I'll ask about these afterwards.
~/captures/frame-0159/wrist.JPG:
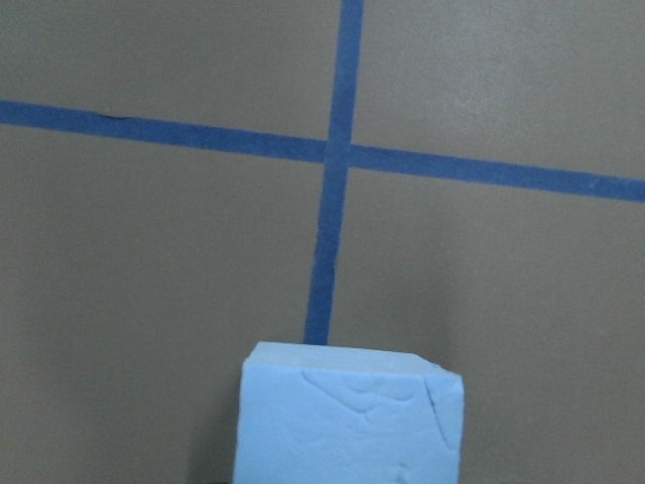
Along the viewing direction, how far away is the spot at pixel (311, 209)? 7.4 inches
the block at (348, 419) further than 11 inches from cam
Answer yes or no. no
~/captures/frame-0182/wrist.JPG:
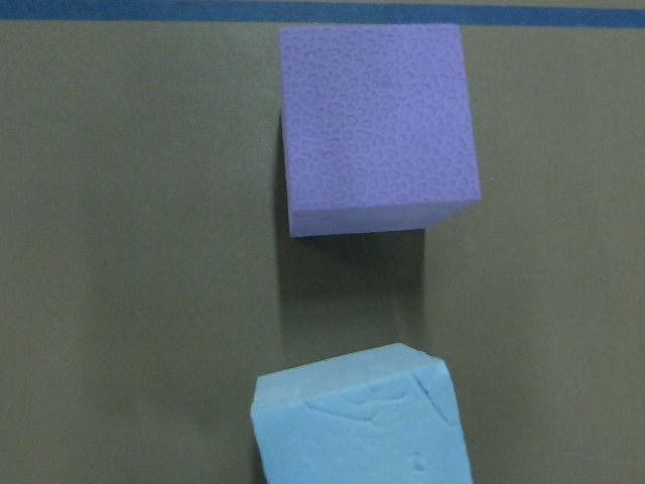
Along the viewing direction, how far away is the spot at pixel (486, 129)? 8.4 inches
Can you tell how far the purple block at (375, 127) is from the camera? 5.8 inches
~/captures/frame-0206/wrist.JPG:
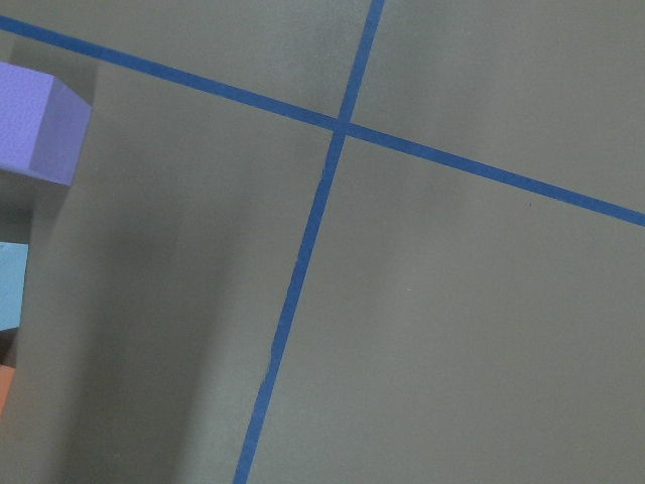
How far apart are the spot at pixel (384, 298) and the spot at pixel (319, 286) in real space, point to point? 2.0 inches
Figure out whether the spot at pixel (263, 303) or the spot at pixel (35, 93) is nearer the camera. the spot at pixel (35, 93)
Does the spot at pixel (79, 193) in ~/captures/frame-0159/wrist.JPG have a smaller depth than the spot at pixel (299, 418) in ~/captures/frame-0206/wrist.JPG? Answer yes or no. yes
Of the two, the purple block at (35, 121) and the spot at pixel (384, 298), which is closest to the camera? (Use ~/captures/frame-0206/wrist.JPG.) the purple block at (35, 121)
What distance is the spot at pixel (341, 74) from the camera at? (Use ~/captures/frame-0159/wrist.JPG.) 7.7 inches
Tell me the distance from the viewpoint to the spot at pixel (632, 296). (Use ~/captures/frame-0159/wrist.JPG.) 7.4 inches
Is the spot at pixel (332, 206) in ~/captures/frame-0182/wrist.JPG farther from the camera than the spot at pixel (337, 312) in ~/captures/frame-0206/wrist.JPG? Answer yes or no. no
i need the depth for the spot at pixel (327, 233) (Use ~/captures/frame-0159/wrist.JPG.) 7.3 inches
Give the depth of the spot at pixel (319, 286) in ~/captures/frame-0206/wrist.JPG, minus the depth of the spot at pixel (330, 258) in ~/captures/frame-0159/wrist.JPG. 6.6 inches
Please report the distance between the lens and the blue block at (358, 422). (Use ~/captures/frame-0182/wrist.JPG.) 5.4 inches
